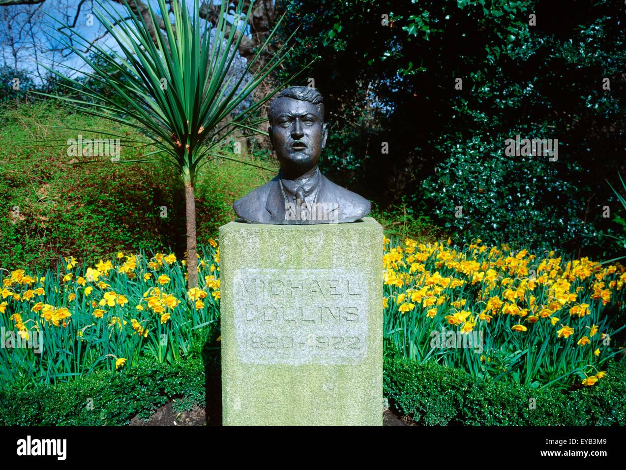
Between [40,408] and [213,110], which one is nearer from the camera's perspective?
[40,408]

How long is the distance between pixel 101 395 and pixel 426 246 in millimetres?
3393

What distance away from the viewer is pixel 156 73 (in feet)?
11.6

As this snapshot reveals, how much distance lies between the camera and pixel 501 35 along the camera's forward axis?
16.1 ft

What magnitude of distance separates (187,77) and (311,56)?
9.57 feet

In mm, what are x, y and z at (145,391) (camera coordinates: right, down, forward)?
(-1105, 1037, 2747)

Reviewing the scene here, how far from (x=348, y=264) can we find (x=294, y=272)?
0.31m

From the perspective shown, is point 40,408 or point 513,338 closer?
point 40,408

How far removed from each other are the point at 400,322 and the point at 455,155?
11.4 ft

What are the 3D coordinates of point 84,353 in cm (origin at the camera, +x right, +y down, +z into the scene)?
(-157, 81, 285)

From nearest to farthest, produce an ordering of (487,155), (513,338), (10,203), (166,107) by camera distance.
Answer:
(513,338) → (166,107) → (10,203) → (487,155)

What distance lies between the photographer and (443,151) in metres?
6.02

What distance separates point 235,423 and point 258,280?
89cm

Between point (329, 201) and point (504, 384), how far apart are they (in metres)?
1.63

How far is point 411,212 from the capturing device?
21.4ft

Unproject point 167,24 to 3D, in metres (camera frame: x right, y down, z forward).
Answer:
(-1.21, -1.75, 3.46)

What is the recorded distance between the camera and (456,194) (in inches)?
228

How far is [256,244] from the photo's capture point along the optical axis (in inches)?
91.5

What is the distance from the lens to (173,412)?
9.43 feet

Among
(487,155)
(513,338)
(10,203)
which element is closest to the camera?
(513,338)

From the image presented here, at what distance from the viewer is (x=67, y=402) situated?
250 cm

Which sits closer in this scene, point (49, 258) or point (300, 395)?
point (300, 395)

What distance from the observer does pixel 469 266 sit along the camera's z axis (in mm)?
3676
